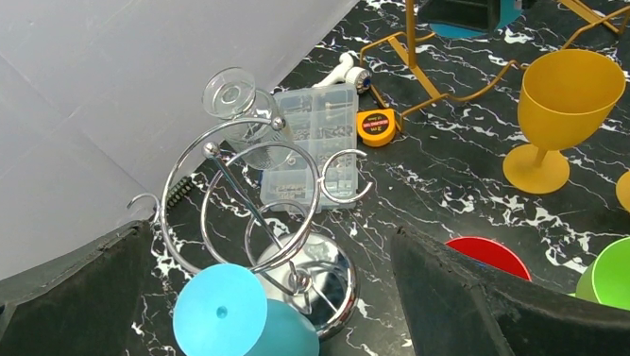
Estimate how far from the lens point 148,209 is. A rough figure will do. Tell me briefly.
=> About 0.65 m.
Is point 158,313 nearer to the camera than point 62,12, or the other way round? Tell me briefly.
=> Point 62,12 is closer.
please estimate depth for point 516,144
A rough figure will do. Tell me briefly.
=> It's 0.58 m away.
